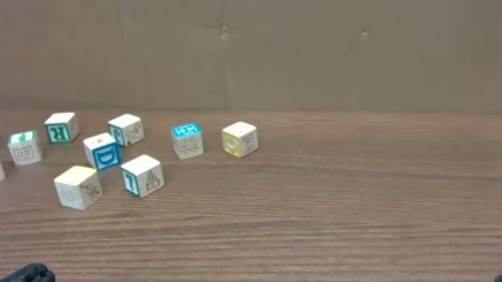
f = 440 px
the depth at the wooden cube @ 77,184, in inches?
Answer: approximately 16.9 in
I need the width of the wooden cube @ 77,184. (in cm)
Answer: approximately 4.1 cm
